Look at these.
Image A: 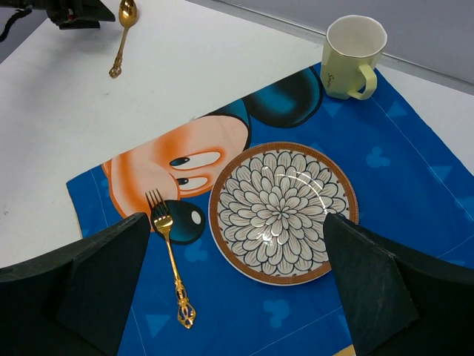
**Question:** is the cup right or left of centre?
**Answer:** Right.

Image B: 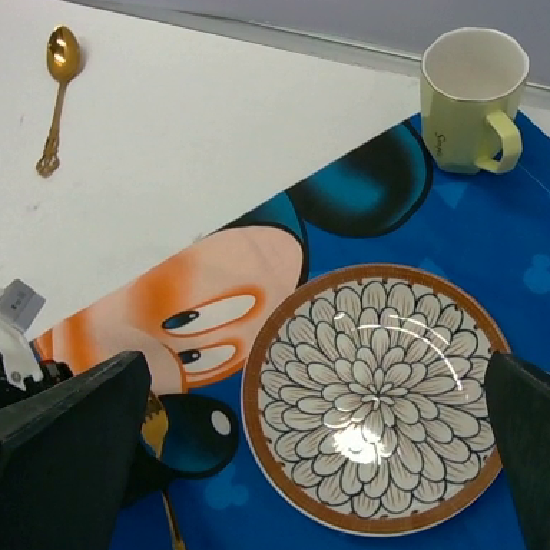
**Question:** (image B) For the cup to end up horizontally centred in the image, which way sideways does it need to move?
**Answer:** Left.

